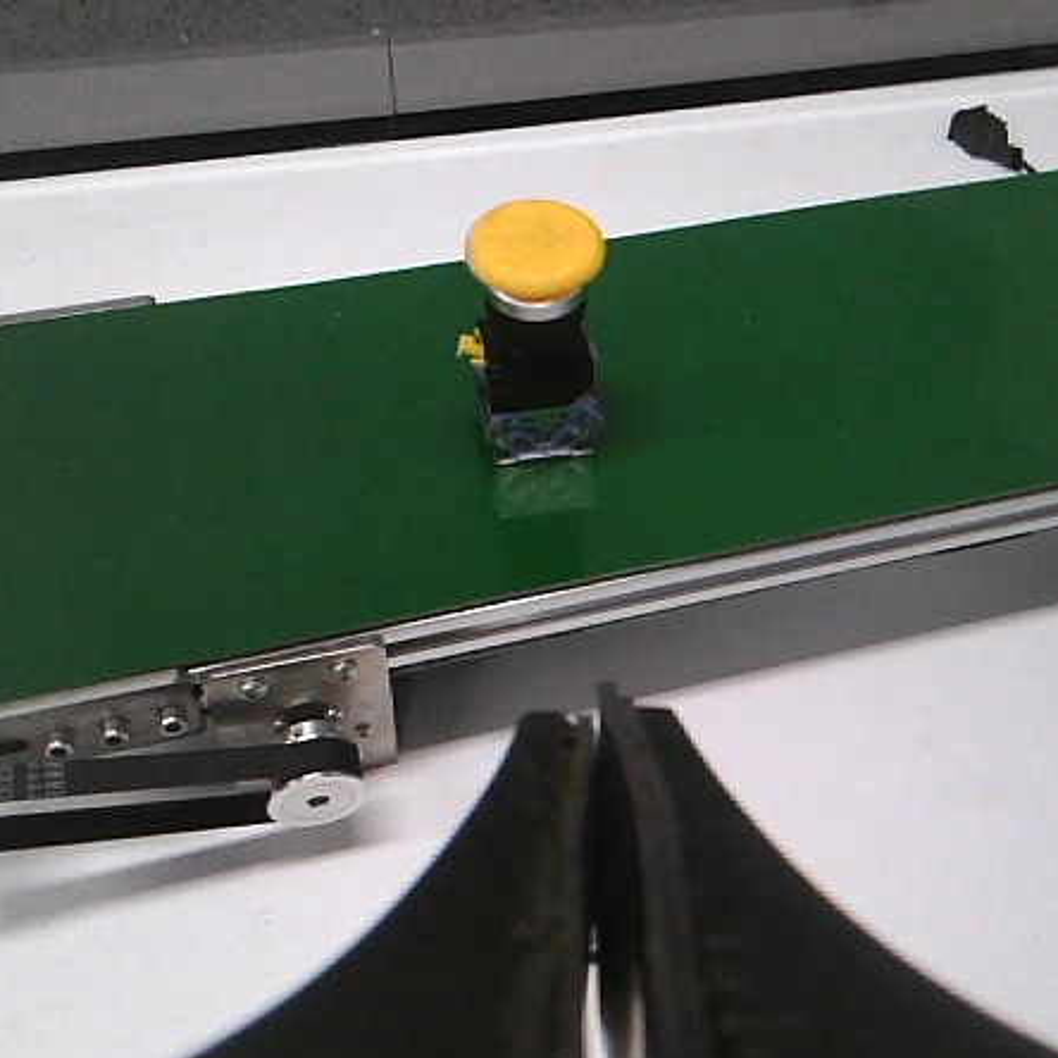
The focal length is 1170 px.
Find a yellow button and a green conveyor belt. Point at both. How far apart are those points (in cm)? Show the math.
Yellow button: at (532, 249), depth ≈ 32.3 cm
Green conveyor belt: at (189, 482), depth ≈ 35.9 cm
Gap in the image plane ≈ 12.4 cm
Depth gap = 35.9 − 32.3 = 3.6 cm
Straight-line distance = √(gap in the image plane² + depth gap²) = √(12.4² + 3.6²) = 12.9 cm
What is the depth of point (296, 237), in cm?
54.3
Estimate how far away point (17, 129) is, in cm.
54.7
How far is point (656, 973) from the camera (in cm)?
7.0
